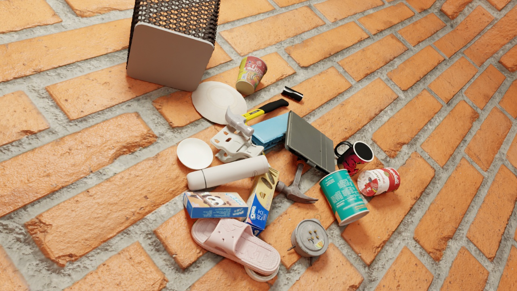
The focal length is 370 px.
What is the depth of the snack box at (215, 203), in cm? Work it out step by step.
Edge pixels: (183, 204), (247, 204)
Physical span across the line of sight: about 16.4 cm
Apparent span = 247 - 183 = 64 px
Depth = focal length * physical span / apparent span = 370 * 16.4 / 64 = 94.8 cm
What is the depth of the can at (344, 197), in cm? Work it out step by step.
Edge pixels: (331, 172), (355, 221)
Physical span across the line of sight: about 16.7 cm
Apparent span = sqrt((355 - 331)^2 + (221 - 172)^2) = 55 px
Depth = focal length * physical span / apparent span = 370 * 16.7 / 55 = 112.3 cm
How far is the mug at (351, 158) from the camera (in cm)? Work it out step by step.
Edge pixels: (335, 154), (373, 154)
Physical span across the line of sight: about 13.2 cm
Apparent span = 373 - 335 = 38 px
Depth = focal length * physical span / apparent span = 370 * 13.2 / 38 = 128.5 cm
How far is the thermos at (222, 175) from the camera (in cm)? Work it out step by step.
Edge pixels: (187, 183), (268, 163)
Physical span across the line of sight: about 22.8 cm
Apparent span = sqrt((268 - 187)^2 + (183 - 163)^2) = 83 px
Depth = focal length * physical span / apparent span = 370 * 22.8 / 83 = 101.6 cm
